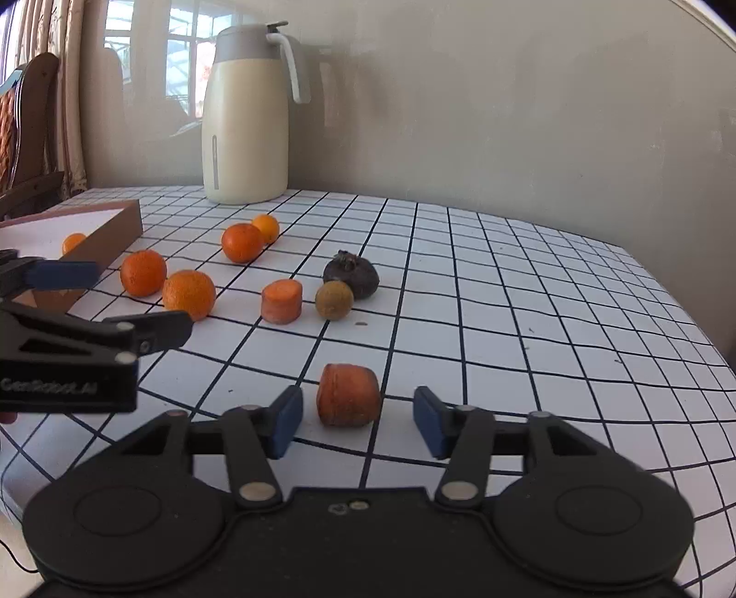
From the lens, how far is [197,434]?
8.1 cm

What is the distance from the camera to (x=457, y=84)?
1.417 ft

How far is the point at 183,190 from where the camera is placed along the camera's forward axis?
0.541 m

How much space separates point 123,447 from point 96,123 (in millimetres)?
914

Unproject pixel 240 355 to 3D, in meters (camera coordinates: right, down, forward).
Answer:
(-0.075, 0.027, 0.206)

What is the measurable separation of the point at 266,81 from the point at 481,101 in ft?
1.063

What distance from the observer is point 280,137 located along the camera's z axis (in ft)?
1.451

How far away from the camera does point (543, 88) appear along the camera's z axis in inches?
15.68

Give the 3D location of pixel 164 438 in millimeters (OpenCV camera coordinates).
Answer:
(-51, 33, 75)

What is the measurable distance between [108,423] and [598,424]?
0.288 m

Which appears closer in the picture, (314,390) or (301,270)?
(314,390)

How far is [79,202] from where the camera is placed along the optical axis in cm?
51.9

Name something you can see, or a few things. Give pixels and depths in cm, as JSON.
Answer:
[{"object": "carrot chunk", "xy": [350, 394], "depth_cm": 14.8}]

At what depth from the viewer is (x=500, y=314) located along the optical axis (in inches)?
10.41

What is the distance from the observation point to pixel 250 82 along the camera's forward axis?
37.1 cm

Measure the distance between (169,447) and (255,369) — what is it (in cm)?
13.1

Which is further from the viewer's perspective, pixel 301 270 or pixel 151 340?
pixel 301 270

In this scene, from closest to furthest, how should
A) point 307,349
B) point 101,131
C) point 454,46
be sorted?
point 307,349, point 454,46, point 101,131
